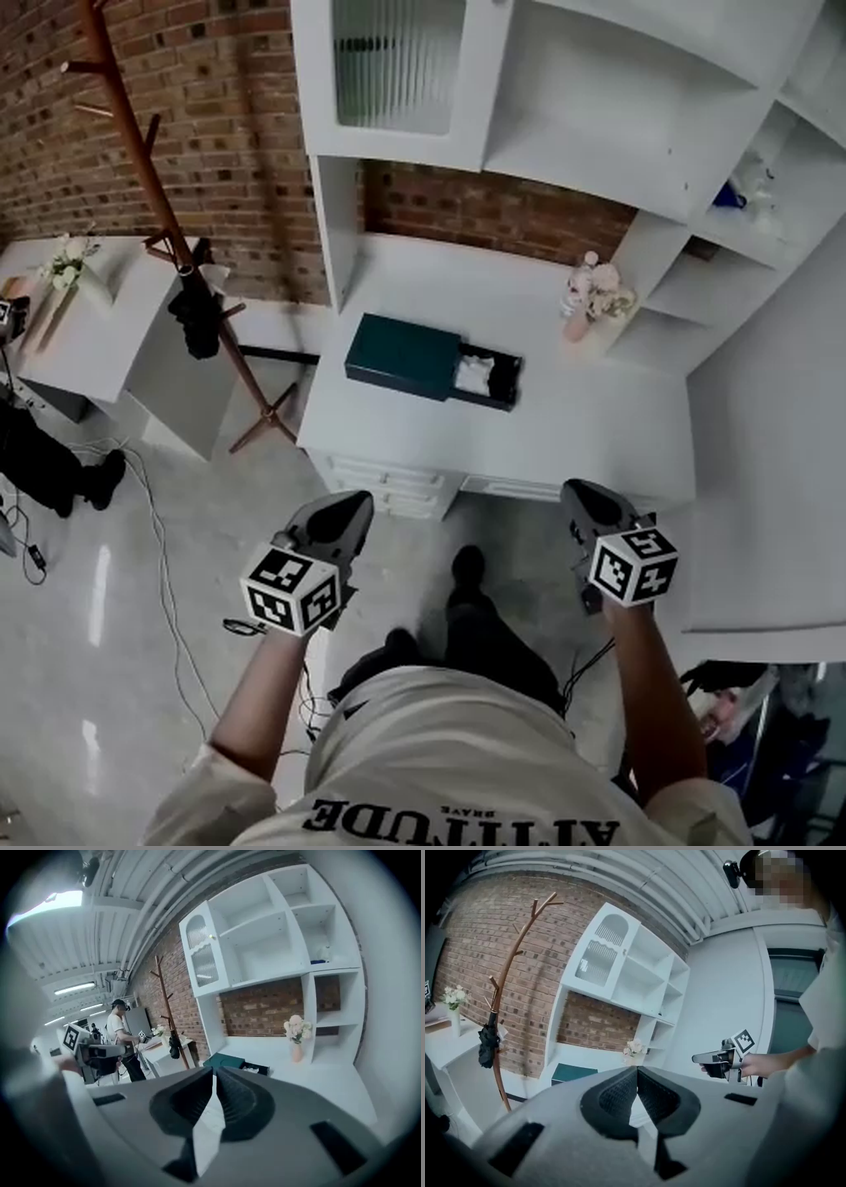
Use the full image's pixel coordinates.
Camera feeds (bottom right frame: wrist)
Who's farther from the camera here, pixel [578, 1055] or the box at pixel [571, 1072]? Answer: Seen from the camera, of pixel [578, 1055] and the box at pixel [571, 1072] the further one is pixel [578, 1055].
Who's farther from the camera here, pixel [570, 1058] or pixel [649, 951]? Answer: Seen from the camera, of pixel [570, 1058] and pixel [649, 951] the further one is pixel [649, 951].
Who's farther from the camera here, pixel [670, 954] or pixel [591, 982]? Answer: Seen from the camera, of pixel [670, 954] and pixel [591, 982] the further one is pixel [670, 954].
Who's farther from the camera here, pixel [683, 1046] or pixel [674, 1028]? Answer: Seen from the camera, of pixel [683, 1046] and pixel [674, 1028] the further one is pixel [683, 1046].
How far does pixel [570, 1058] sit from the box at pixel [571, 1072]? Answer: The actual distance between the box at pixel [571, 1072] and pixel [570, 1058] is close to 26.6 centimetres.
